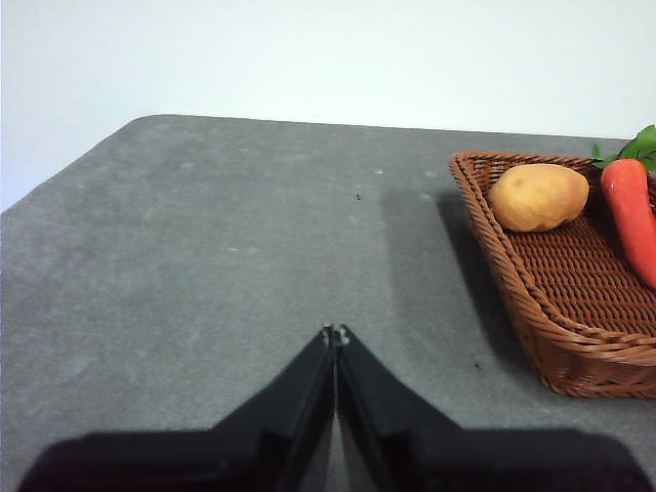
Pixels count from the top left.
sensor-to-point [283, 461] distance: 6.8 centimeters
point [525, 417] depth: 25.7 centimeters
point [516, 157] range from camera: 46.4 centimeters
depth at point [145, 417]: 24.3 centimeters
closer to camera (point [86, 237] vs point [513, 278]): point [513, 278]
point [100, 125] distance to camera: 72.4 centimeters
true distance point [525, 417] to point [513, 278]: 7.7 centimeters
